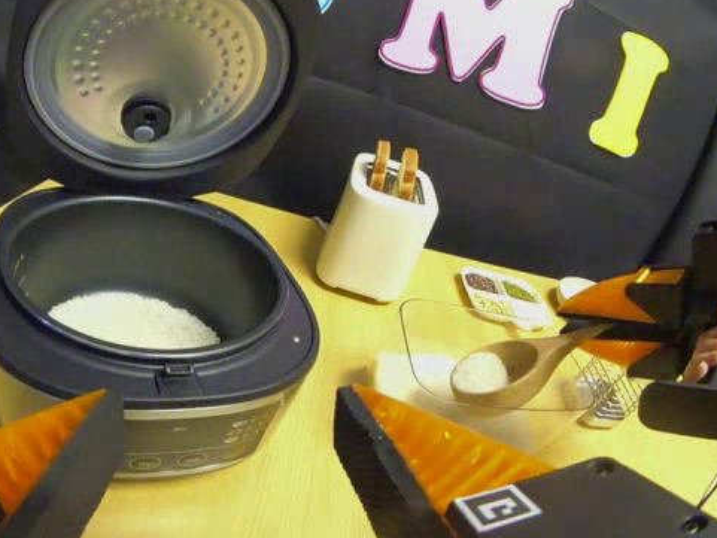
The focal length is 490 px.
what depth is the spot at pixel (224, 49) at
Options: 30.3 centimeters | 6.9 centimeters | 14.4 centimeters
30.3 centimeters
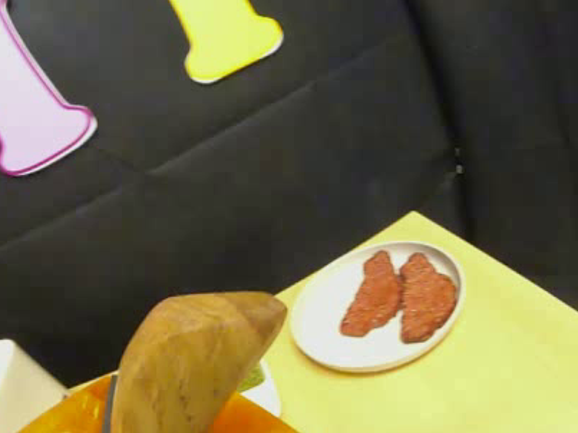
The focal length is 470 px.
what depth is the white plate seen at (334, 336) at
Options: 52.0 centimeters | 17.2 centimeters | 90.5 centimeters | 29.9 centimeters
52.0 centimeters
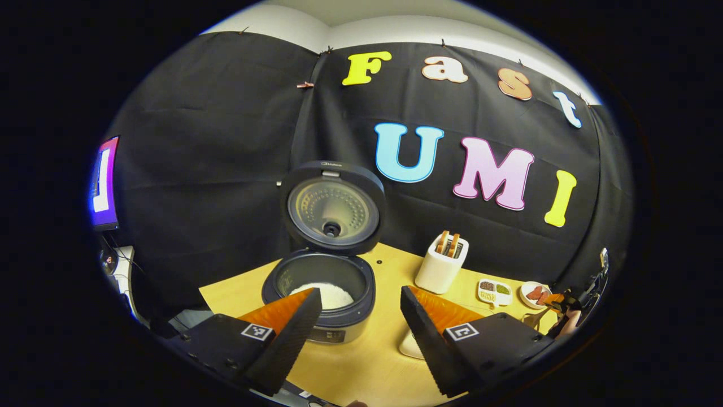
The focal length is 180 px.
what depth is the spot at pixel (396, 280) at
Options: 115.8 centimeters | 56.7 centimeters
56.7 centimeters
